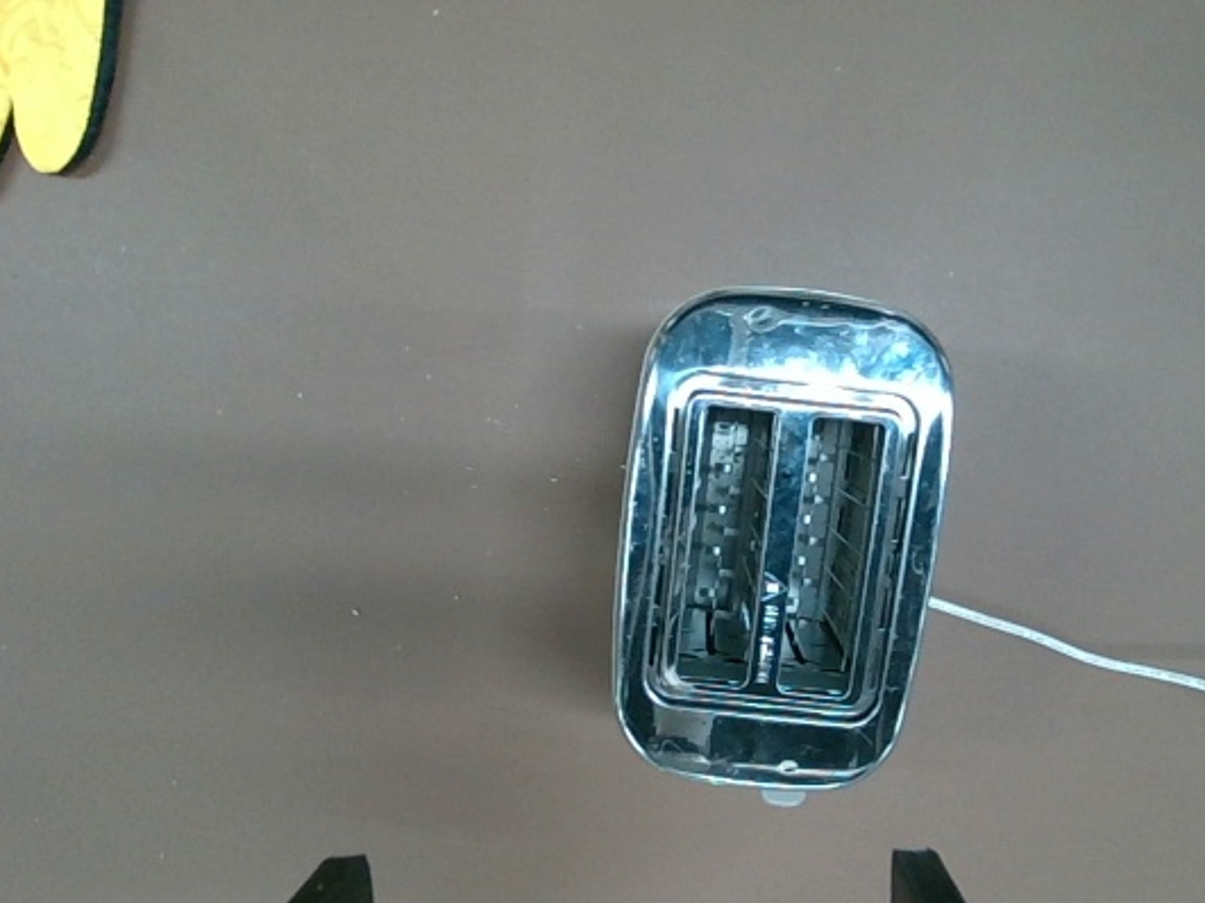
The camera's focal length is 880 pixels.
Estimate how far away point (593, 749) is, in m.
0.638
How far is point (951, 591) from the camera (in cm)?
61.2
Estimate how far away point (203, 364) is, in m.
0.594
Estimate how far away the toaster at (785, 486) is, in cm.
43.6
